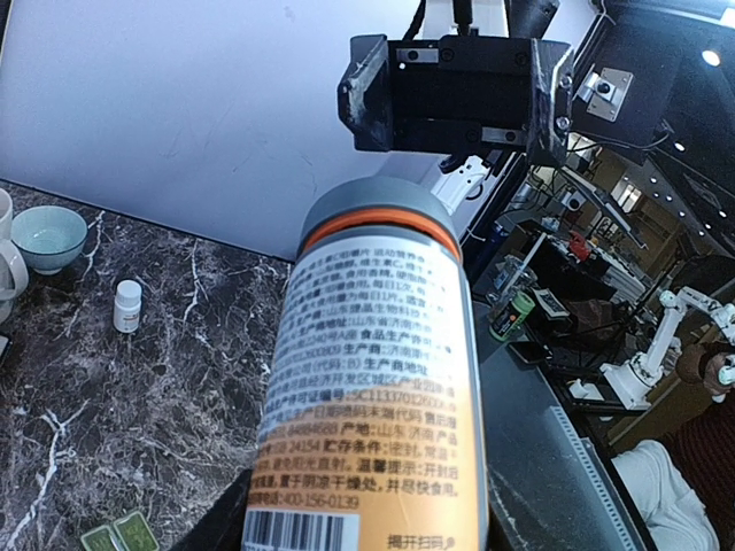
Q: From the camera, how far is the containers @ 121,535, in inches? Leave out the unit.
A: 8.7
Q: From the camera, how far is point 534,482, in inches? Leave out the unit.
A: 20.2
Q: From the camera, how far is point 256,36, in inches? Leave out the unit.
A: 20.4
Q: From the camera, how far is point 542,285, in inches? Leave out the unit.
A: 128.2
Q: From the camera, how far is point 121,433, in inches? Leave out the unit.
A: 12.5
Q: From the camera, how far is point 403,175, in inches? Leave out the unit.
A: 28.0
